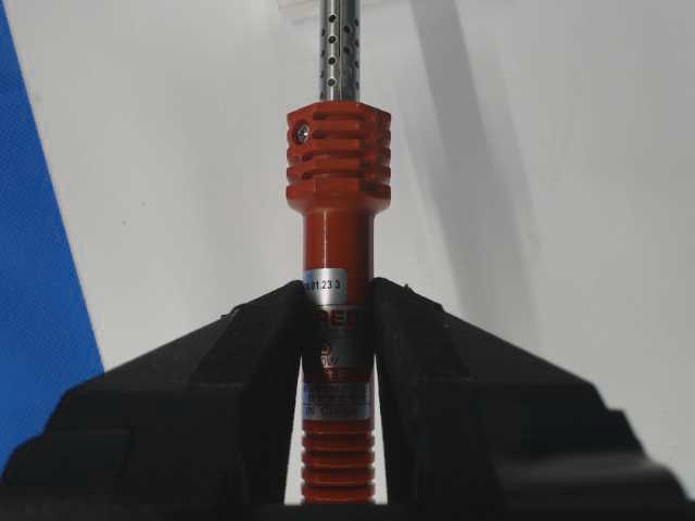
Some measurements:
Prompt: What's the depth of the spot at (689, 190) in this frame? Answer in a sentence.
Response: From the lens, the spot at (689, 190) is about 21.9 centimetres away.

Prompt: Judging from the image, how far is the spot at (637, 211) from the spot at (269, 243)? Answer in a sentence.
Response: The straight-line distance between the spot at (637, 211) and the spot at (269, 243) is 11.5 centimetres.

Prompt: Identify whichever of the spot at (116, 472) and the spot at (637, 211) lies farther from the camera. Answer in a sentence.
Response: Ranking the spot at (116, 472) and the spot at (637, 211) by depth, the farther comes out as the spot at (637, 211).

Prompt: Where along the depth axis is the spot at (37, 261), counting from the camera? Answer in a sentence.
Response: The spot at (37, 261) lies at roughly 23.8 centimetres from the camera.

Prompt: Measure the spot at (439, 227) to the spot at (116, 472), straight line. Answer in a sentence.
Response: The spot at (116, 472) lies at a distance from the spot at (439, 227) of about 16.3 centimetres.

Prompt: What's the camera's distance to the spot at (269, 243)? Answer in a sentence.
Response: The spot at (269, 243) has a depth from the camera of 22.3 centimetres.

